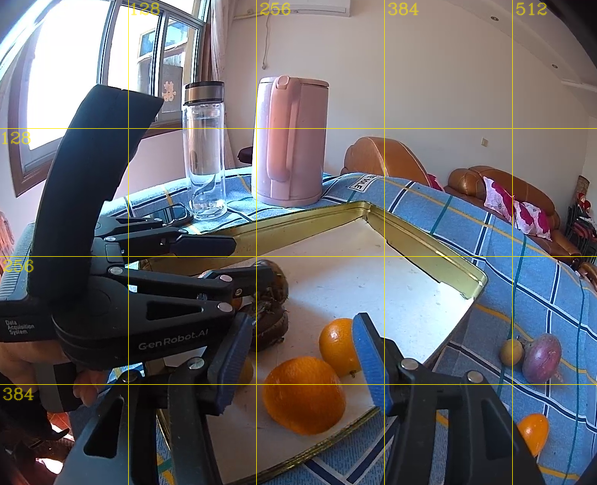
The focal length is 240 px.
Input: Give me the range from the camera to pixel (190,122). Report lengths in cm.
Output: Its depth is about 28.2 centimeters.
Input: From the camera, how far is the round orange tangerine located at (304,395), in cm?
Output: It's roughly 9.5 centimeters from the lens.
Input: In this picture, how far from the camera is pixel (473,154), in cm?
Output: Looks like 197.6 centimeters.
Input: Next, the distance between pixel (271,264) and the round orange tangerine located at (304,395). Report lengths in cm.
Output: About 10.6 centimeters.
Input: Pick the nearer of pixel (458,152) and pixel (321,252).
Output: It's pixel (321,252).
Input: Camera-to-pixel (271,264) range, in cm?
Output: Looks like 18.2 centimeters.
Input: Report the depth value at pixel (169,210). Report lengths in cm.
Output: I'd say 36.4 centimeters.
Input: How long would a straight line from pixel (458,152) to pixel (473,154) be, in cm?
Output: 22.1 centimeters
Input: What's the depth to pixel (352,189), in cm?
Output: The camera is 40.8 centimeters from pixel (352,189).
